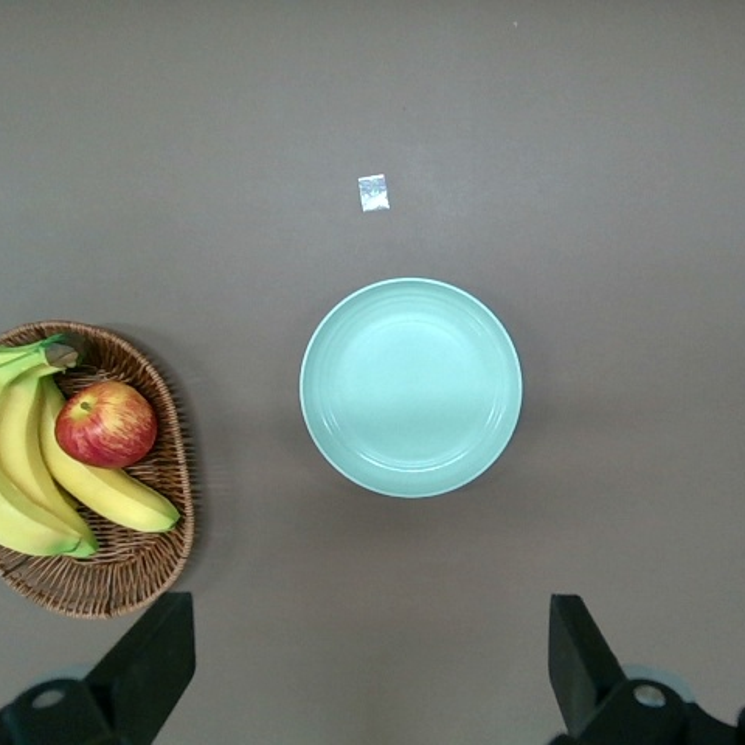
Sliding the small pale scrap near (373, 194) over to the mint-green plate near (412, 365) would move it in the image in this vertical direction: down.
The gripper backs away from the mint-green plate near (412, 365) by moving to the left.
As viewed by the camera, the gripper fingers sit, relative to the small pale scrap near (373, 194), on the right.
